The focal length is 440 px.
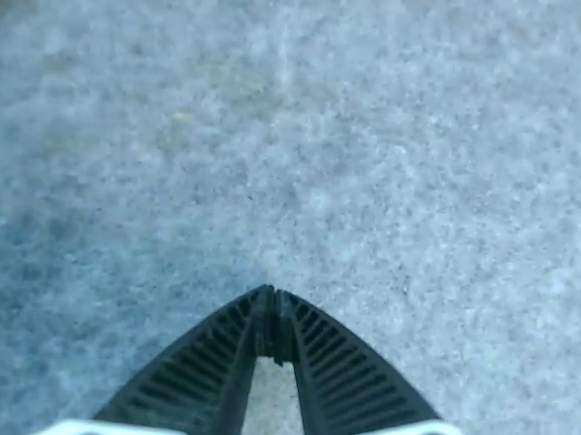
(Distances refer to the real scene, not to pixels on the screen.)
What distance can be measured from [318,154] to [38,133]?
78 mm

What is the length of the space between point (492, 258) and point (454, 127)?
0.042 meters

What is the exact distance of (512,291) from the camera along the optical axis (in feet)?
0.439

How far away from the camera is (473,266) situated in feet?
0.437

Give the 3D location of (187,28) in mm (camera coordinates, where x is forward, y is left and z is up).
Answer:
(128, 29, 54)

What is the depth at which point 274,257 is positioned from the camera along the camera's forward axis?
129 millimetres

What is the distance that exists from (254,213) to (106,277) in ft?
0.145

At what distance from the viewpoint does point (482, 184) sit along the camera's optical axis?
5.33 inches

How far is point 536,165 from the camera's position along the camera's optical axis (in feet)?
0.450

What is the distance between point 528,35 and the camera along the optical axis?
13.9 cm

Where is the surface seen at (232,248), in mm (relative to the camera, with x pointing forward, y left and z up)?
(128, 17, -9)

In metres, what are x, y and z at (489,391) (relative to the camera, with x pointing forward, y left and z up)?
(0.131, -0.060, -0.052)

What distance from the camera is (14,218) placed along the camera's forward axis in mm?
122

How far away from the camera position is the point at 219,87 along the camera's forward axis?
129 millimetres

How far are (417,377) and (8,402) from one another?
0.372 feet

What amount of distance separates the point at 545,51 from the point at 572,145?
3.2 centimetres

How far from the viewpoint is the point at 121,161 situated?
4.95 inches

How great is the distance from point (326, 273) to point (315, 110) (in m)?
0.049
